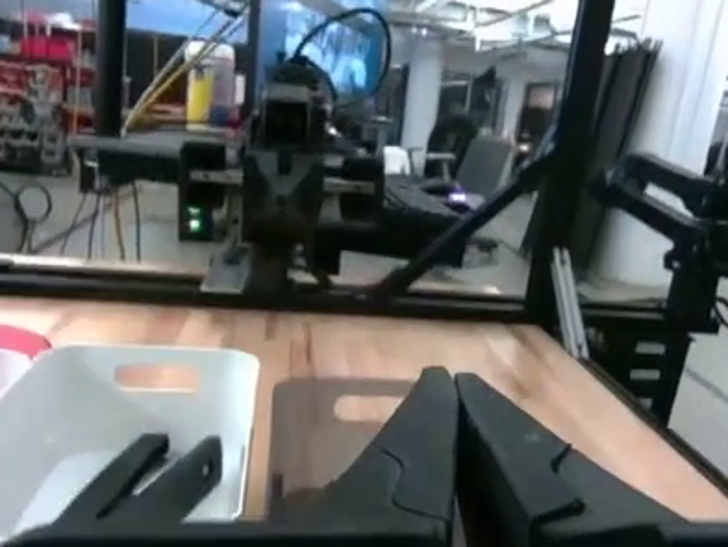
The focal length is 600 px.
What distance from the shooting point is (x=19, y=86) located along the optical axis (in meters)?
3.805

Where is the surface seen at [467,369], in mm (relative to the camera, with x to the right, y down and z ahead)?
(118, 109, 670)

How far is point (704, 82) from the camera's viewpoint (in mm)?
3841

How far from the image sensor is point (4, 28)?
3.747 metres

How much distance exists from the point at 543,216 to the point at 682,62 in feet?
12.672

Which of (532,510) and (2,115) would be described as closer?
(532,510)

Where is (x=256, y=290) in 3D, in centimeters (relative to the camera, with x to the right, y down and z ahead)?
(-14.0, 2.2, 79.8)

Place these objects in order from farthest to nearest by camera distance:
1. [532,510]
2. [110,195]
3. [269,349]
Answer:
1. [110,195]
2. [269,349]
3. [532,510]

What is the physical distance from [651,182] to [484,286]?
33.5 cm

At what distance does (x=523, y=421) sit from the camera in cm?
8.1

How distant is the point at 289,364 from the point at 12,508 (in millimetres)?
320

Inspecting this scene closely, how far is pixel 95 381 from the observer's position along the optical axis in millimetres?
428

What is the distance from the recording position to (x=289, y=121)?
0.559 metres

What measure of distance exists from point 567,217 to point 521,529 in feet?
2.660

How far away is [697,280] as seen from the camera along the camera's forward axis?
851 mm

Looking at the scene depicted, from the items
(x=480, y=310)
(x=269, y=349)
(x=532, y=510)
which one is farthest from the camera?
(x=480, y=310)

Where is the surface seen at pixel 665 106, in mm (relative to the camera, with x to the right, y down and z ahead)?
(2076, -1147, 4028)

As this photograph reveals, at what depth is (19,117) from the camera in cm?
384.2

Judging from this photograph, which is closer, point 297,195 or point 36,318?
point 297,195

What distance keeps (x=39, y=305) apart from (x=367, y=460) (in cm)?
75.7

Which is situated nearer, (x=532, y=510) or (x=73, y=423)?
(x=532, y=510)

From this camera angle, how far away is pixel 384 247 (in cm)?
103.4

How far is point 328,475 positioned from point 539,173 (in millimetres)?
543
